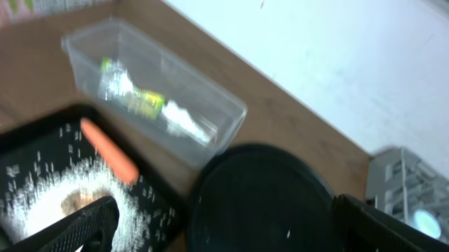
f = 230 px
The distance separating the orange carrot at (125, 170) from the fingertips is 0.305 m.
The TCP must translate sideways to align with the black tray at (24, 135), by 0.293 m left.
The remaining forward travel before the fingers are even with the black tray at (24, 135) is 0.216 m.
